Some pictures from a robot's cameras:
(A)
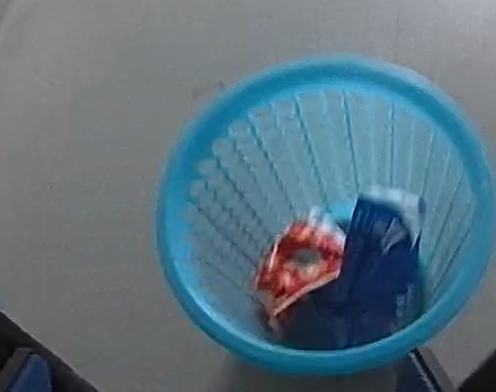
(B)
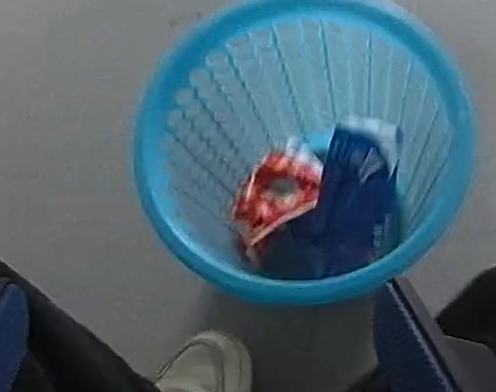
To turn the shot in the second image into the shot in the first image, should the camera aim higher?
yes
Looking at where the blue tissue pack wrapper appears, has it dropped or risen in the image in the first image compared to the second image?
dropped
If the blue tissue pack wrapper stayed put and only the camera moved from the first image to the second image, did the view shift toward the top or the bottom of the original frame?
the bottom
